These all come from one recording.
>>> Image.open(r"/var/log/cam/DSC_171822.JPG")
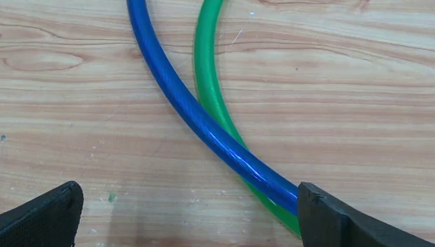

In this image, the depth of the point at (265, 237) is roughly 18.5 centimeters.
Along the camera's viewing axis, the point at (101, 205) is 18.0 centimeters out.
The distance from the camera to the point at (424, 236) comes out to 19.7 centimeters.
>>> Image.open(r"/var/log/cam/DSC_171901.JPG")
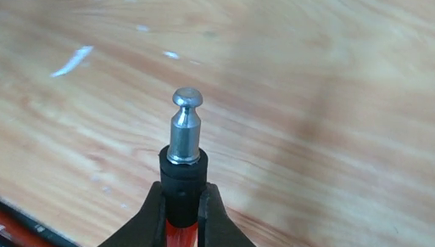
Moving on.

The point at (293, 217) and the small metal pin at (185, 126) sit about 11.0 centimeters from each other.
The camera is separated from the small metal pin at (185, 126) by 11.2 centimeters.
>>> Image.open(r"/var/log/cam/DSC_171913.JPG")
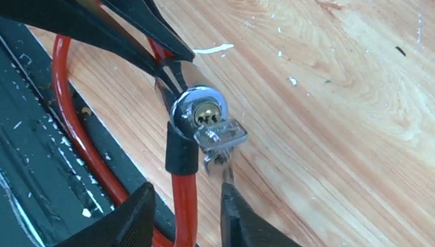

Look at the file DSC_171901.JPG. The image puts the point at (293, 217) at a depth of 19.6 centimeters.
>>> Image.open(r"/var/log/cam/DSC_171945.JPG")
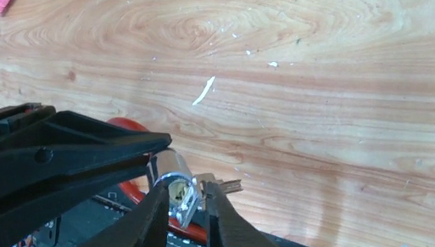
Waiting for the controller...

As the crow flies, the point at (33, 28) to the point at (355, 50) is 43.9 centimeters.
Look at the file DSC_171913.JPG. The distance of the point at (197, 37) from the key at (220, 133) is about 19.3 centimeters.
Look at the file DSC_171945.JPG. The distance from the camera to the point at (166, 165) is 20.9 centimeters.
